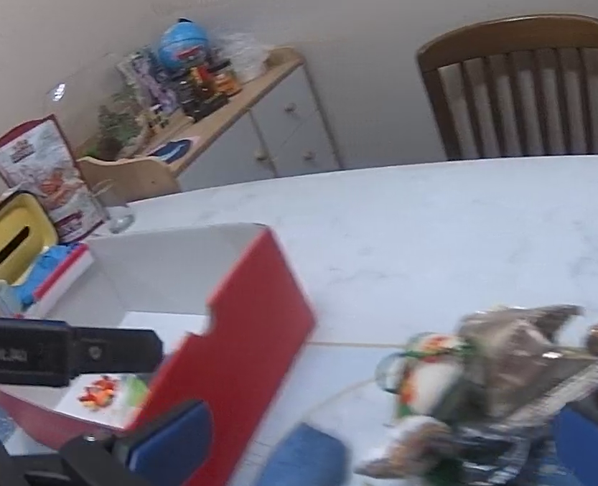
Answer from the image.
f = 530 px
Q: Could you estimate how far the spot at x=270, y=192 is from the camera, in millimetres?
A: I'd say 765 millimetres.
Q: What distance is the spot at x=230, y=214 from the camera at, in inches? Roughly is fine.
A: About 30 inches from the camera.
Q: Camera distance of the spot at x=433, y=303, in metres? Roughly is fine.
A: Roughly 0.45 metres from the viewpoint.
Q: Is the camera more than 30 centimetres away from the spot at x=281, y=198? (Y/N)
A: Y
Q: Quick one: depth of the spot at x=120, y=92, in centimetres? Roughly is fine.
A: Approximately 115 centimetres.
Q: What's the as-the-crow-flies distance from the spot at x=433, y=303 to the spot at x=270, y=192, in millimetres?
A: Looks like 373 millimetres.
